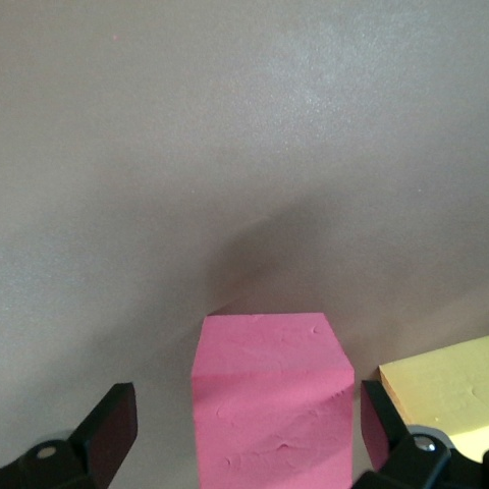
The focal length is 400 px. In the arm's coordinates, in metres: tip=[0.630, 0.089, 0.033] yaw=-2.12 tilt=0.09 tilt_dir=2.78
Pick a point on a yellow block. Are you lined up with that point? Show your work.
Yellow block: pixel (474, 391)
Spot straight below the gripper: (248, 389)
Error right in the picture ~ 0.101 m
Error up in the picture ~ -0.010 m
Picture right, in the arm's axes = (cos(yaw), sin(yaw)) = (cos(-2.12), sin(-2.12)) = (-0.522, -0.853)
Picture up, in the arm's axes = (-sin(yaw), cos(yaw)) = (0.853, -0.522)
Move = error right * picture right + error up * picture up = 0.101 * (-0.522, -0.853) + (-0.010) * (0.853, -0.522) = (-0.061, -0.081) m
Target = tip + move = (0.630, 0.089) + (-0.061, -0.081) = (0.569, 0.008) m
Distance to move = sqrt((-0.061)**2 + (-0.081)**2) = 0.101 m
Lined up (within 0.02 m)? 0.101 >= 0.02, so no
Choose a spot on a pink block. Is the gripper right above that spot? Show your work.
Pink block: pixel (273, 374)
Spot straight below the gripper: (248, 389)
Error right in the picture ~ 0.010 m
Error up in the picture ~ 0.019 m
Picture right, in the arm's axes = (cos(yaw), sin(yaw)) = (cos(-2.12), sin(-2.12)) = (-0.522, -0.853)
Picture up, in the arm's axes = (-sin(yaw), cos(yaw)) = (0.853, -0.522)
Move = error right * picture right + error up * picture up = 0.010 * (-0.522, -0.853) + 0.019 * (0.853, -0.522) = (0.011, -0.018) m
Target = tip + move = (0.630, 0.089) + (0.011, -0.018) = (0.641, 0.071) m
Distance to move = sqrt(0.011**2 + (-0.018)**2) = 0.021 m
Lined up (within 0.02 m)? 0.021 >= 0.02, so no
